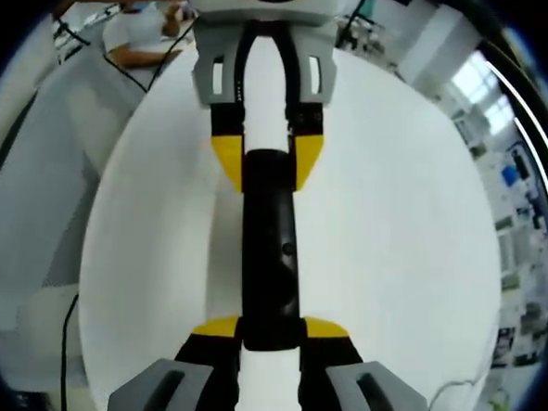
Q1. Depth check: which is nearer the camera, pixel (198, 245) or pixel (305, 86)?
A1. Pixel (305, 86) is closer.

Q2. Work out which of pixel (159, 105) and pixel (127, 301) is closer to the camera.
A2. Pixel (127, 301) is the nearer one.

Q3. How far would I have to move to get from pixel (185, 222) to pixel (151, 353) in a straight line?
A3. That's roughly 146 millimeters.

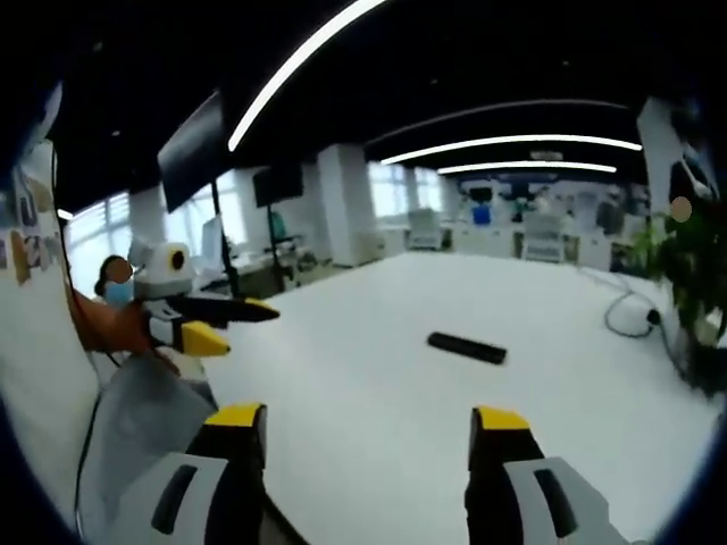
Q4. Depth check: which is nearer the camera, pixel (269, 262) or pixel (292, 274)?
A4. Pixel (269, 262) is closer.

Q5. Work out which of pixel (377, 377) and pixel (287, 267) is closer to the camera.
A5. Pixel (377, 377) is the nearer one.

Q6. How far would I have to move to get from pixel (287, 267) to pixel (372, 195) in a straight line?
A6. That's roughly 2686 millimeters.

